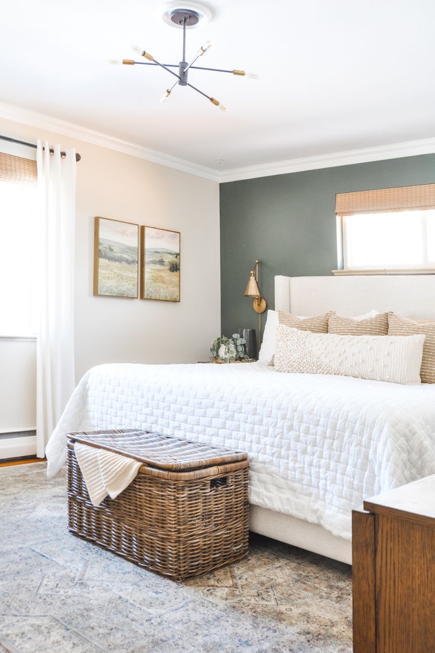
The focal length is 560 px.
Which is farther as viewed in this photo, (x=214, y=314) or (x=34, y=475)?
(x=214, y=314)

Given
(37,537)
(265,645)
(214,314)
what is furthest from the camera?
(214,314)

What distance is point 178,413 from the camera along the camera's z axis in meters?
2.68

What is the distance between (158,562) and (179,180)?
3868 millimetres

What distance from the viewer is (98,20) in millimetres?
2850

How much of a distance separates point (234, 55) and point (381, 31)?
81cm

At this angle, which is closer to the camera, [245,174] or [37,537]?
[37,537]

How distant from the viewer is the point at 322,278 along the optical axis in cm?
449

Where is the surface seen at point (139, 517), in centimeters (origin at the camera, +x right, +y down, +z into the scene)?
(-30, 75, 219)

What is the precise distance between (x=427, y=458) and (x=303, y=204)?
3.57 m

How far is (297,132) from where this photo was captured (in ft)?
14.6

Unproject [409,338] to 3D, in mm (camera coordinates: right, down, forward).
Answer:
(1046, 66, 3053)

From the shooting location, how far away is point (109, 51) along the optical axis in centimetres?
317

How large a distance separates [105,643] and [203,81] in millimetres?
3155

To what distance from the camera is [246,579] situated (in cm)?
207

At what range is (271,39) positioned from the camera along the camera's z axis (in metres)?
3.02

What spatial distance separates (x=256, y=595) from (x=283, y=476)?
464 mm

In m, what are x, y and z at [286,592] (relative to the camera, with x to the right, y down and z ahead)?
(0.24, 0.93, 1.97)

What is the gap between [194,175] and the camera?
17.8 ft

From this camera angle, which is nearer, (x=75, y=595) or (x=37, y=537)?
(x=75, y=595)

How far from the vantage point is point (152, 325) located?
4996mm

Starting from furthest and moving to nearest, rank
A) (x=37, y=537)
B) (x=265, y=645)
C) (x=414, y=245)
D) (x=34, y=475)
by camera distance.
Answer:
(x=414, y=245)
(x=34, y=475)
(x=37, y=537)
(x=265, y=645)

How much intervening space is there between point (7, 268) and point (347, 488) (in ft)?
10.1
